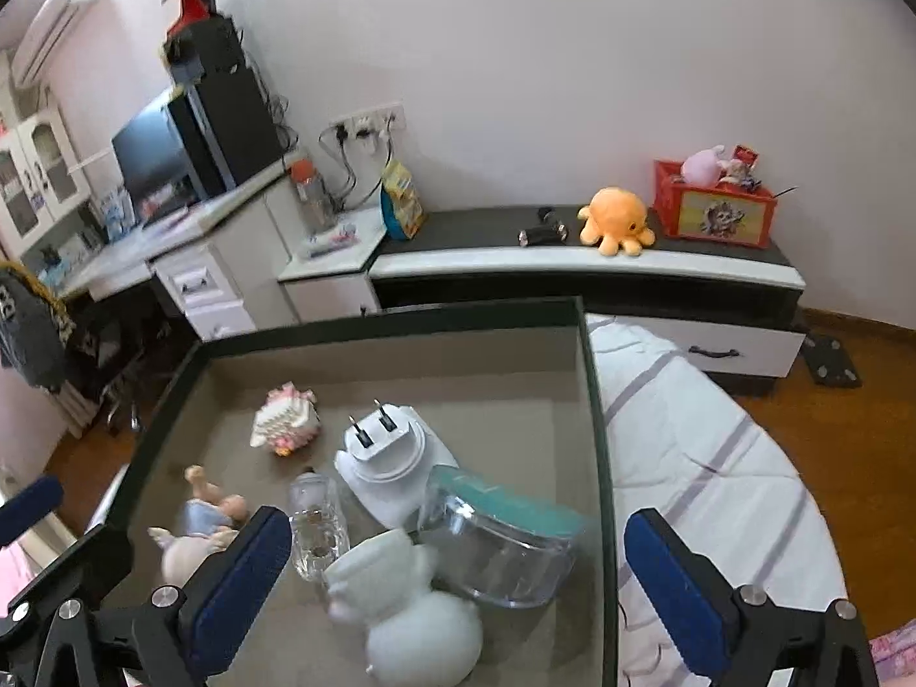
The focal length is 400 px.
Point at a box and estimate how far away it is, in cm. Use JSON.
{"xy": [599, 448], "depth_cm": 15.3}
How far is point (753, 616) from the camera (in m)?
0.05
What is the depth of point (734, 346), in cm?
89.1
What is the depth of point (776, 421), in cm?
90.4
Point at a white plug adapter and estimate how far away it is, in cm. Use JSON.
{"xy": [389, 467], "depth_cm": 16.8}
